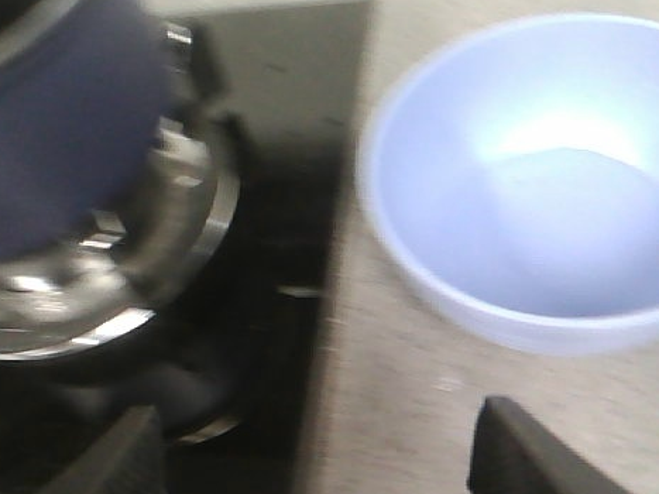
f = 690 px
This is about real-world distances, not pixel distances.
Operator: What distance separates pixel (154,226) from pixel (54,332)? Reply in plain English.
Robot: I get 0.070 m.
Operator: camera to pixel (74,258) distance pls
Reply in plain English.
Robot: The camera is 0.331 m from pixel (74,258).
Operator: Which is closer to where the photo was taken from, pixel (617,202) or pixel (501,462)? Reply in plain English.
Robot: Should be pixel (501,462).
Operator: Depth estimate for pixel (112,311), please. Reply in plain English.
Robot: It's about 0.331 m away.
Operator: Can you tell me which is farther away, pixel (54,332) or pixel (81,189)? Reply in plain English.
Robot: Pixel (54,332) is further.
Operator: Checking: how far is pixel (154,226) from my camera right now? Reply in plain English.
Robot: The depth is 0.353 m.
Operator: How far is pixel (501,462) located from pixel (617,202)? Reply in plain English.
Robot: Somewhere around 0.246 m.
